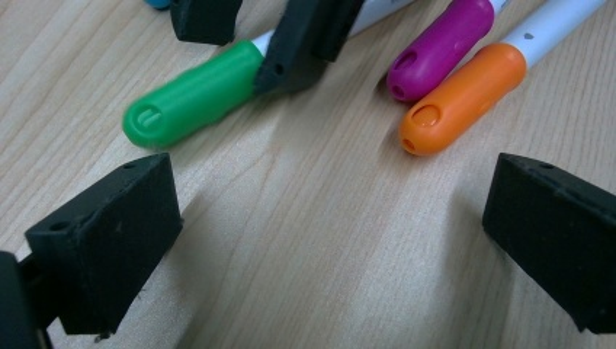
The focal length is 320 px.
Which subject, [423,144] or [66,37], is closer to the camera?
[423,144]

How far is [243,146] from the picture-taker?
0.345 feet

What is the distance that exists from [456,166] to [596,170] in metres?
0.046

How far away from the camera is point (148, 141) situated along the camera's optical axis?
0.304 feet

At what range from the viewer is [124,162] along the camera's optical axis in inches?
4.04

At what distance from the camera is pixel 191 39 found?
0.352 ft

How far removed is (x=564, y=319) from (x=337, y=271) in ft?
0.208

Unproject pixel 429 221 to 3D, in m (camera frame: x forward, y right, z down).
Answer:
(0.096, 0.037, 0.014)

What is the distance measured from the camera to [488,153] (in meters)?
0.105

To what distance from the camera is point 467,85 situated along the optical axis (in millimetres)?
95

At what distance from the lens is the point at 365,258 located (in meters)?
0.092

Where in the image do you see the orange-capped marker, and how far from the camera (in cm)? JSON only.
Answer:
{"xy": [465, 99], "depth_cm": 9.3}

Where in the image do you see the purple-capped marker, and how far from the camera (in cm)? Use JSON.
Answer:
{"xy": [439, 47], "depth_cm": 10.1}

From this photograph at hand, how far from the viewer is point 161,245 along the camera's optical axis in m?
0.077

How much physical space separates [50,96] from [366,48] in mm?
117

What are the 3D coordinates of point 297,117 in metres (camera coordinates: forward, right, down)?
(0.110, -0.004, -0.020)

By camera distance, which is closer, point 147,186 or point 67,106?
point 147,186

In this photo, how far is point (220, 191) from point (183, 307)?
0.113ft

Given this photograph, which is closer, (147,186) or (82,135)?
(147,186)
